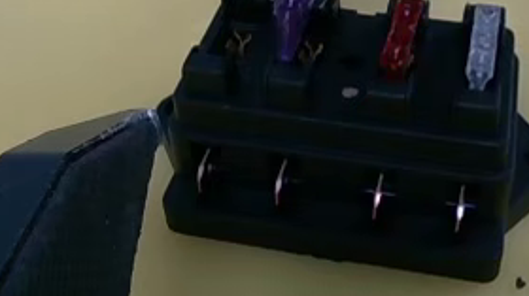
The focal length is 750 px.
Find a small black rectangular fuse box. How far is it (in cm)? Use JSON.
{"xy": [335, 155], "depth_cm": 13.3}
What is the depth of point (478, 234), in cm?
13.5
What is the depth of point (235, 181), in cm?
14.4
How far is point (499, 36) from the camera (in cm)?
13.8
